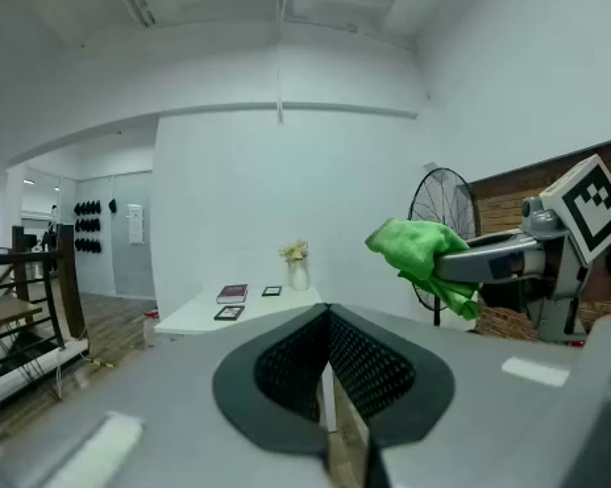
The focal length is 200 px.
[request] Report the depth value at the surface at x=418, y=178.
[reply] The depth is 4.8 ft.
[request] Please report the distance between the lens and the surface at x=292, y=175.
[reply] It's roughly 4.5 ft from the lens.
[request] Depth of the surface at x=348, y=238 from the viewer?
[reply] Its depth is about 4.7 ft.
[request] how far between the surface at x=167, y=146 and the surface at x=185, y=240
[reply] Roughly 2.4 ft.
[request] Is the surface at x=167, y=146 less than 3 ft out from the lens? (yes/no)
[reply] no
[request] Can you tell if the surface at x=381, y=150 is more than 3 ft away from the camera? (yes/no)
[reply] yes
